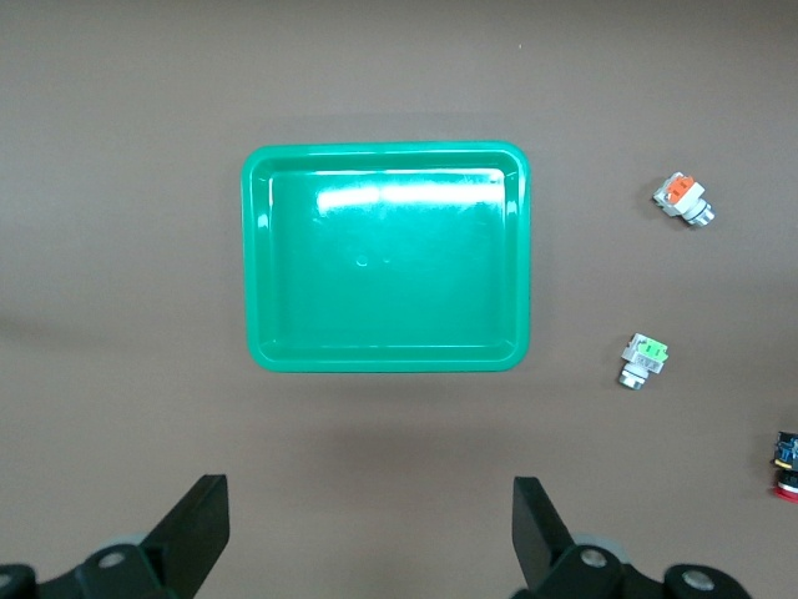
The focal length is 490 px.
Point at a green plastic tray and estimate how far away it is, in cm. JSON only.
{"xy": [387, 250], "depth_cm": 58.3}
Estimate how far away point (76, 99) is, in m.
0.583
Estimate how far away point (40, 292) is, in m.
0.604
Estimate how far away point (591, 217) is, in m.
0.573
